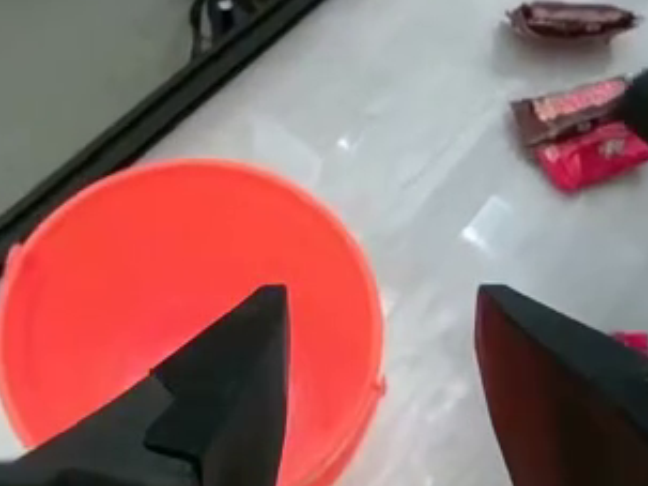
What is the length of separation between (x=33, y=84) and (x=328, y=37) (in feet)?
4.02

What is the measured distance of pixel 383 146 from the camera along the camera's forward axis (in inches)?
18.04

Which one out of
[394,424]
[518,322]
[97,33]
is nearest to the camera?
[518,322]

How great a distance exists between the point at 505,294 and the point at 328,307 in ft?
0.68

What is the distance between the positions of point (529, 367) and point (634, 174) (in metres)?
0.43

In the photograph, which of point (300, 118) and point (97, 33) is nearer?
point (300, 118)

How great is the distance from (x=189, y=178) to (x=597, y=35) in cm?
34.4

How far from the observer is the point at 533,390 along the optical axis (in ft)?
0.29

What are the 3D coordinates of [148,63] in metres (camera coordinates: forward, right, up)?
(1.562, -0.401, 0.411)

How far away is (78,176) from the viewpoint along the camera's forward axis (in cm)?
41.2

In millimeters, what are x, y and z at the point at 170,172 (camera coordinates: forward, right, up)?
(305, -68, 31)

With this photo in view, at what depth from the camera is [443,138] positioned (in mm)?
465

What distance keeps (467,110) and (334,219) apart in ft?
0.73

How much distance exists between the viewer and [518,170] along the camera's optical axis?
0.46 meters

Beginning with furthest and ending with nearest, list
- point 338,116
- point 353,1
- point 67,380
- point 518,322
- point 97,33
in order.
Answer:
point 97,33
point 353,1
point 338,116
point 67,380
point 518,322

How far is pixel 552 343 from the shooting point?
3.33 inches

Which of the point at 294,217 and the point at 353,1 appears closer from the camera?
the point at 294,217

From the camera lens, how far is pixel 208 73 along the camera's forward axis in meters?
0.46

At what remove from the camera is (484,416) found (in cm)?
38.5

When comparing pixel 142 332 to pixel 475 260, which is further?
pixel 475 260

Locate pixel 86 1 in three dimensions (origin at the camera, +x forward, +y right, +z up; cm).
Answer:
(163.8, -57.3, 58.3)

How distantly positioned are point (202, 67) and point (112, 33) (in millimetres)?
1269

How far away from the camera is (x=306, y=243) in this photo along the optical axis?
0.30 metres
